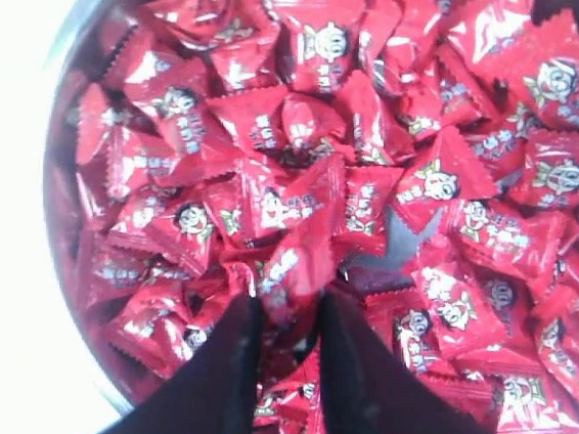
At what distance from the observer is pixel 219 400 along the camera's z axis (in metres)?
0.07

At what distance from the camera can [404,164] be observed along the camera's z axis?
183mm

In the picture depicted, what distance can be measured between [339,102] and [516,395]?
4.82 inches

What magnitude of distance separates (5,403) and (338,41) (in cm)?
27.0

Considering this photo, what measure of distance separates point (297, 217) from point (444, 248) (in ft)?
0.18

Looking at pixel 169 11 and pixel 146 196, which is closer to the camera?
pixel 169 11

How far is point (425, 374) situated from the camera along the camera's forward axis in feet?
0.65

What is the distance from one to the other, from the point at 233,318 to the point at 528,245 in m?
0.12

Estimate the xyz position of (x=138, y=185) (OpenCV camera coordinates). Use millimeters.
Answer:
(-59, -12, 199)

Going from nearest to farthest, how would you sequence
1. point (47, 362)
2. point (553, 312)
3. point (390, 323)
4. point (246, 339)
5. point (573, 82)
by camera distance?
point (246, 339) → point (573, 82) → point (553, 312) → point (390, 323) → point (47, 362)

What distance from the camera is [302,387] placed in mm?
217

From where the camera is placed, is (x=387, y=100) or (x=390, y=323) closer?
(x=387, y=100)

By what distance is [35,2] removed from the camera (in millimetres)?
214

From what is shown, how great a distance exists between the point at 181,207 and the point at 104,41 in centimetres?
6.7

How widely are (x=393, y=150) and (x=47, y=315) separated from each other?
19.8 cm

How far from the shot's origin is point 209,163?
0.19m

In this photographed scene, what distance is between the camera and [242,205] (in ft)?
0.62

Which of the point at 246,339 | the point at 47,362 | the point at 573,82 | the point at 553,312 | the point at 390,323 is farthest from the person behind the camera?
the point at 47,362

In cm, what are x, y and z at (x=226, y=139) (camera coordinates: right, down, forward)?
(-2.4, -3.0, 19.3)

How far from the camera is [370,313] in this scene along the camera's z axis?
20.4 centimetres

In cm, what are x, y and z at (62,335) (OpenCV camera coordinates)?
(-9.4, 4.9, 21.5)

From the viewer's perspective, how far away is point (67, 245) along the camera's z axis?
21.2cm

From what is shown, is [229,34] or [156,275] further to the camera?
[156,275]
